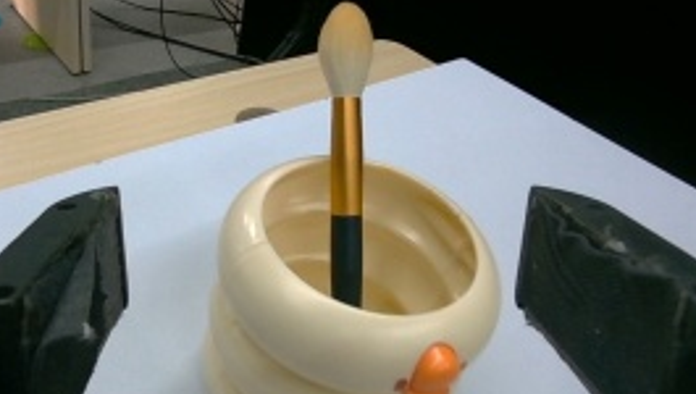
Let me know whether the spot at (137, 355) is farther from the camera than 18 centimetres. Yep.
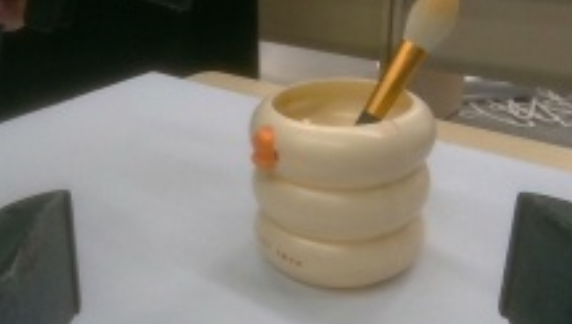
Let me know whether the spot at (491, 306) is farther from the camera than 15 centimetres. Yep.
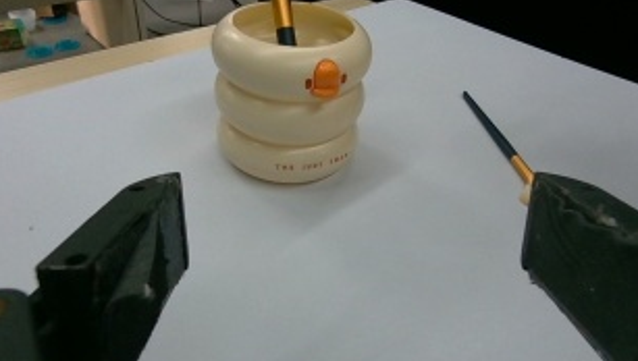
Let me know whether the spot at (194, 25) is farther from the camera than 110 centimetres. Yep.
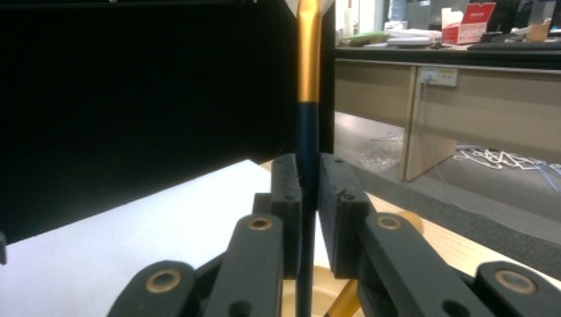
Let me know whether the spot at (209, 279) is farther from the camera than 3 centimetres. Yep.
